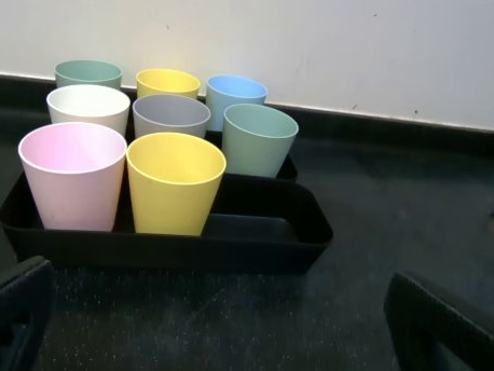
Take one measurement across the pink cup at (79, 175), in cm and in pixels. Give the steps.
Real size: about 6.6 cm
Endpoints: (24, 173), (122, 178)
Size in pixels = sqrt((122 - 24)^2 + (178 - 173)^2) = 98 px
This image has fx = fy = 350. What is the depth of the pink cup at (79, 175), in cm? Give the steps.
Depth = focal length * real size / size in pixels = 350 * 6.6 / 98 = 23.6 cm
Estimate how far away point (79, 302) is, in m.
0.247
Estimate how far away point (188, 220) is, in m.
0.261
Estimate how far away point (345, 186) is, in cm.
42.3
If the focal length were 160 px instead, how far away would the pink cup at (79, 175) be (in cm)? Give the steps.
Depth = focal length * real size / size in pixels = 160 * 6.6 / 98 = 10.8 cm
